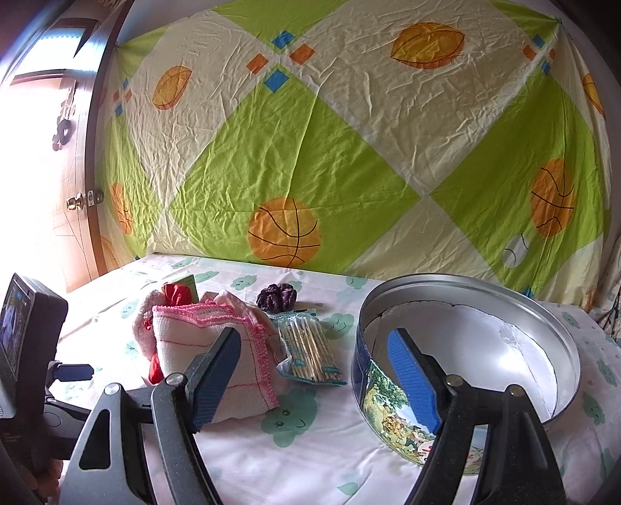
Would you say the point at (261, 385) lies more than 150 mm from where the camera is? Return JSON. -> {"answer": true}
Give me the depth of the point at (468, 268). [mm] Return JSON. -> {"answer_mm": 390}
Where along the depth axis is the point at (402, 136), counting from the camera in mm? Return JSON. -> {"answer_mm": 323}
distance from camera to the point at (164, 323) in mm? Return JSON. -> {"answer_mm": 176}
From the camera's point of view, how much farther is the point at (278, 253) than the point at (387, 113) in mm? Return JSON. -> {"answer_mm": 163}
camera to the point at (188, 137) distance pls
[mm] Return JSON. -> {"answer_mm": 414}
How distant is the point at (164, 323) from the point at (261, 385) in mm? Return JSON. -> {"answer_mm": 103}
